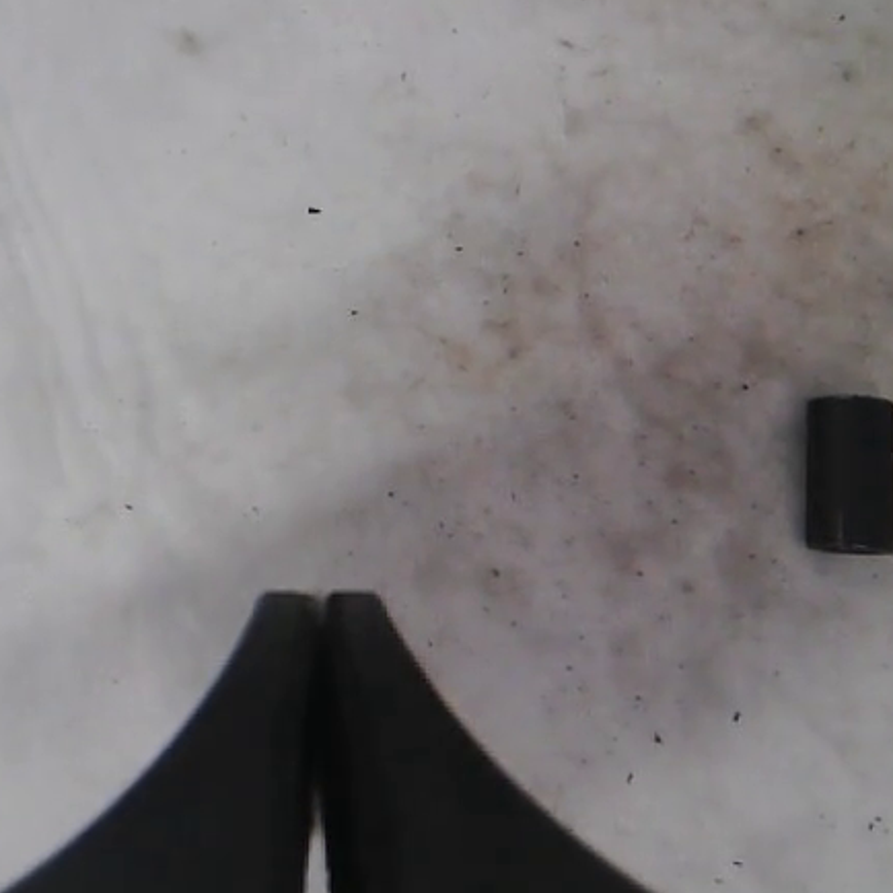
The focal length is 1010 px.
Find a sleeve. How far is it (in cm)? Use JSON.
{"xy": [852, 474], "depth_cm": 22.4}
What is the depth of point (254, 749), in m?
0.080
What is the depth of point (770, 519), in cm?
23.6
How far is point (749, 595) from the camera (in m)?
0.233
